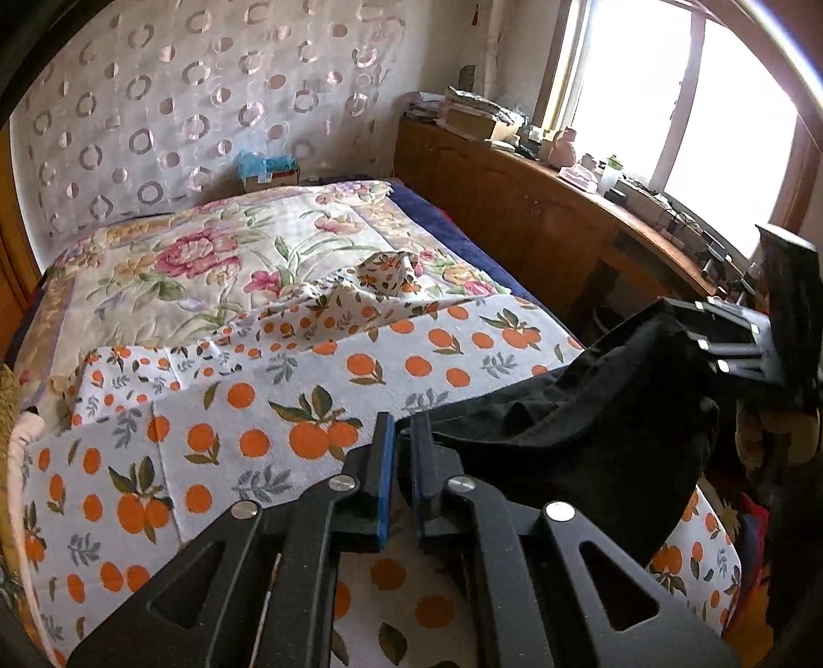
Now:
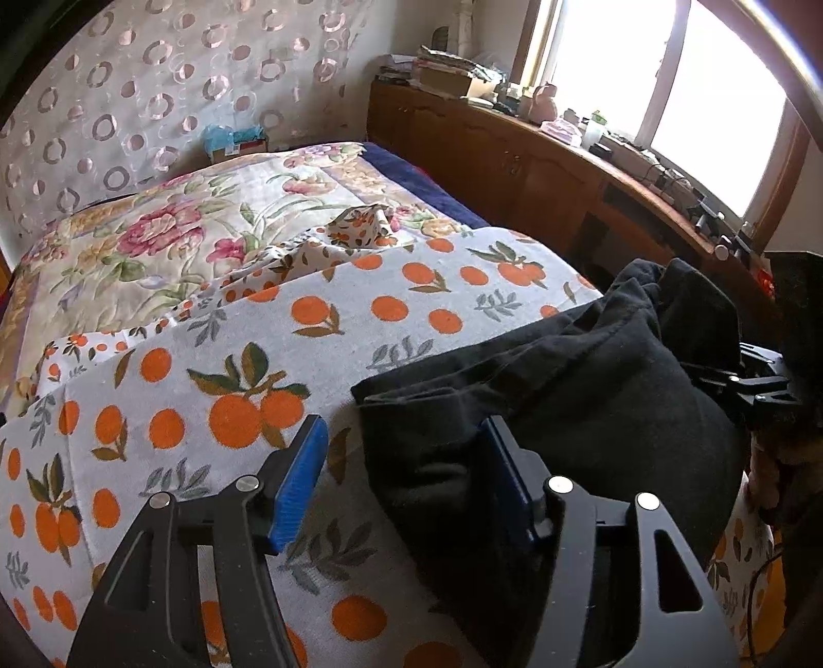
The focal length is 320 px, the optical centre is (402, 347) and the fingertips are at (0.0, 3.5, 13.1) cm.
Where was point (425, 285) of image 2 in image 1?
[444, 348]
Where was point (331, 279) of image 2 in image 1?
[375, 340]
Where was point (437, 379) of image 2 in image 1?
[450, 419]
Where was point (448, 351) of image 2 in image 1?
[459, 401]
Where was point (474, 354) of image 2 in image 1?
[477, 404]
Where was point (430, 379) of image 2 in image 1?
[444, 420]
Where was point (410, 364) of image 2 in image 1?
[432, 408]
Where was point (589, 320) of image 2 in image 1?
[568, 380]
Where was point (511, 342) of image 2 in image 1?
[504, 396]
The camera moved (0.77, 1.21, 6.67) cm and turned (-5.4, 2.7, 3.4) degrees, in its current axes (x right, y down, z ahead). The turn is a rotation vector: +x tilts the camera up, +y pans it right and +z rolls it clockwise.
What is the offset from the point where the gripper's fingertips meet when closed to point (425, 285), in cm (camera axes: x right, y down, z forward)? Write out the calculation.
Same point in image 1: (444, 348)
Lens distortion: small
Corrected for the turn = (444, 348) rotated by (5.4, -2.7, -3.4) degrees = (428, 316)
Parallax in y = 316 - 285 = 31 px
Pixels from centre = 316 - 347 = -31 px
Depth = (focal length * move down - pixels from centre * move ahead) / parallax = (320 * 1.21 - (-31) * 6.67) / 31 = (387.2 - (-206.77)) / 31 = 593.97 / 31 = 19.2 cm
Right of the camera = (x - centre x) * depth / focal length = (425 - 402) * 19.2 / 320 = 1.4 cm
Down from the camera = (y - centre y) * depth / focal length = (285 - 347) * 19.2 / 320 = -3.7 cm
From the fingertips = (right, down, depth) - fingertips = (1.4, -3.7, 19.2) - (0.0, 3.5, 13.1) = (1.4, -7.2, 6.1) cm
Between the fingers? no
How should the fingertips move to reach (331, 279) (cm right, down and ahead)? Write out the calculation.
Same point in image 1: (375, 340)
Lens distortion: small
Corrected for the turn = (375, 340) rotated by (5.4, -2.7, -3.4) degrees = (358, 312)
Parallax in y = 312 - 279 = 33 px
Pixels from centre = 312 - 347 = -35 px
Depth = (focal length * move down - pixels from centre * move ahead) / parallax = (320 * 1.21 - (-35) * 6.67) / 33 = (387.2 - (-233.45)) / 33 = 620.65 / 33 = 18.8 cm
Right of the camera: about -4.4 cm
Down from the camera: about -4.2 cm
From the fingertips = (right, down, depth) - fingertips = (-4.4, -4.2, 18.8) - (0.0, 3.5, 13.1) = (-4.4, -7.7, 5.7) cm
Between the fingers? no
